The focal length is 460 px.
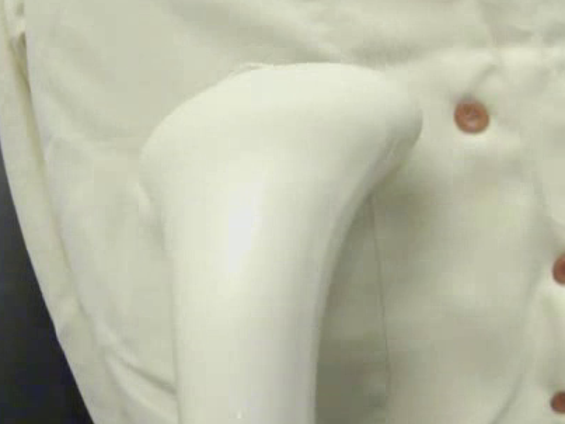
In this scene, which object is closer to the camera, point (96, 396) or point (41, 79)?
point (41, 79)

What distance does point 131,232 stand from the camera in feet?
0.634

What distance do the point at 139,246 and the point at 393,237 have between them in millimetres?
108

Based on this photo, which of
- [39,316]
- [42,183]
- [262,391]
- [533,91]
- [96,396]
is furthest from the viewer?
[39,316]

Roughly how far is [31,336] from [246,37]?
1.014 ft

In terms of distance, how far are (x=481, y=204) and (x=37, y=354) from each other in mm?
346

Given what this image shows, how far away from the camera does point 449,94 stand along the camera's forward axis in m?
0.180

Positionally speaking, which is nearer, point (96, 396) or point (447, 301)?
point (447, 301)

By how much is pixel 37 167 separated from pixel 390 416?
0.220 meters

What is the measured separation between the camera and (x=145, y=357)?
0.651 ft

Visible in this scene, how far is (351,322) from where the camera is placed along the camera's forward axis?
0.189 meters

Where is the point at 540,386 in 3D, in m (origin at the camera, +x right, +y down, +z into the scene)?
(0.123, 0.083, 0.176)

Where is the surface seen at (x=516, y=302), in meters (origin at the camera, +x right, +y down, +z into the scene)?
(0.103, 0.038, 0.180)

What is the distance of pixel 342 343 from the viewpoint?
0.615 ft

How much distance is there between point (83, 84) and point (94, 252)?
0.089m

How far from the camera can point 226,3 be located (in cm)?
18.2

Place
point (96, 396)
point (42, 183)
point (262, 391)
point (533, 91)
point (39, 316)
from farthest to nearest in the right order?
point (39, 316) → point (96, 396) → point (42, 183) → point (533, 91) → point (262, 391)

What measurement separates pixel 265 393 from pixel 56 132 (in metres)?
0.166

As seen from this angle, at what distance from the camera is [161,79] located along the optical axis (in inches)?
7.31

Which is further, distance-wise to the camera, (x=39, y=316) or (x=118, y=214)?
(x=39, y=316)

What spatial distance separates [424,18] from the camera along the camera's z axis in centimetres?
17.7

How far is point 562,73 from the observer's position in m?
0.177

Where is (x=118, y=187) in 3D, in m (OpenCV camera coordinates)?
(-0.070, -0.015, 0.192)
